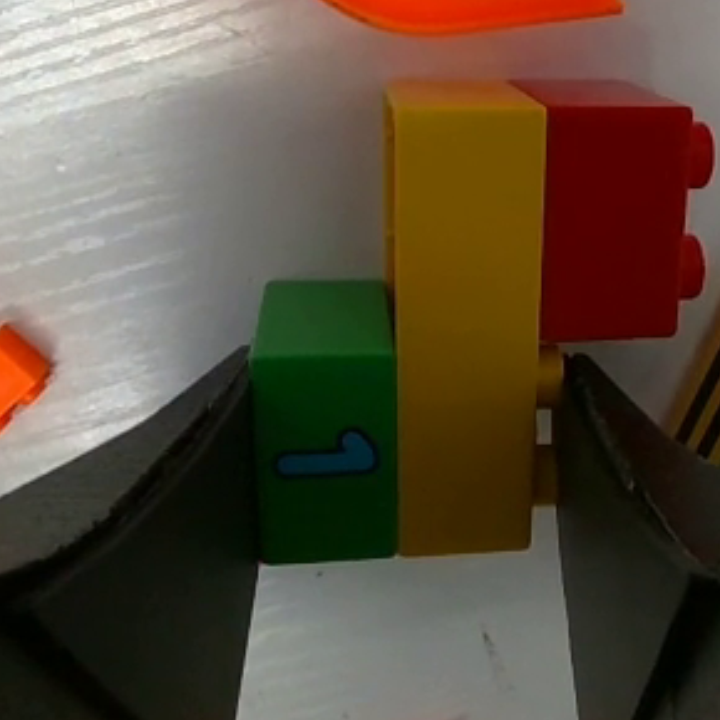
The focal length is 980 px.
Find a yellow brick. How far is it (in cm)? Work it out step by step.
Location: (465, 145)
Edges: (396, 319), (537, 319)
Size in the image = 537 - 396 = 141 px
Real size ≈ 1.9 cm
Depth = focal length · real size / size in the image = 980 · 1.9 / 141 = 13.2 cm
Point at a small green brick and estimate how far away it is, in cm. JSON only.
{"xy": [321, 363], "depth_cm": 12.6}
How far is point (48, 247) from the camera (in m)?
0.150
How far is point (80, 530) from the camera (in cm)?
7.9
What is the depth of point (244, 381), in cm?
12.6
